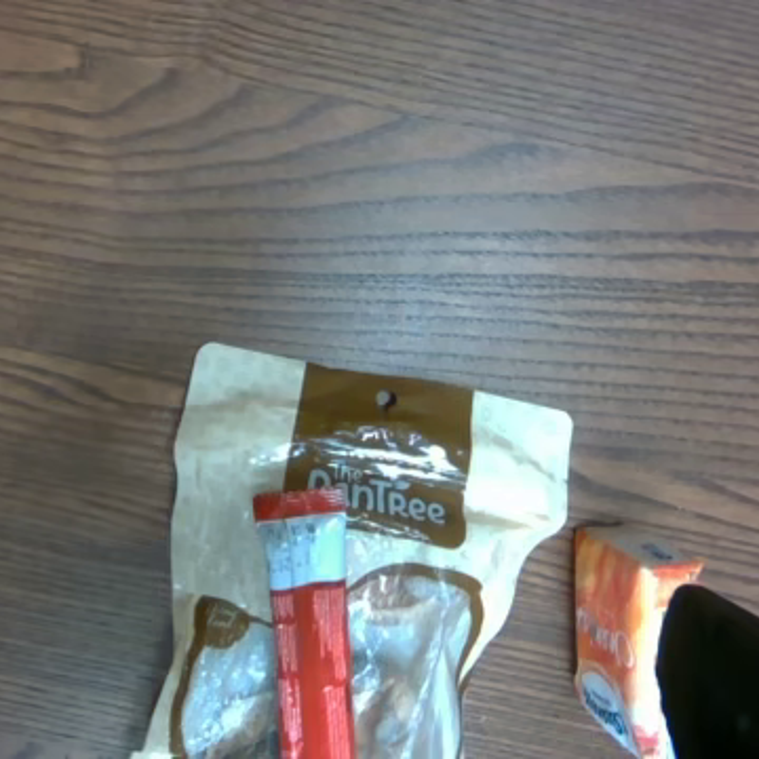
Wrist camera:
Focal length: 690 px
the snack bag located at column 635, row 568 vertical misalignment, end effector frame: down by 9.2cm
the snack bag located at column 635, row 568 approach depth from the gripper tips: 11.5cm
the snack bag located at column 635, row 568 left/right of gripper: right
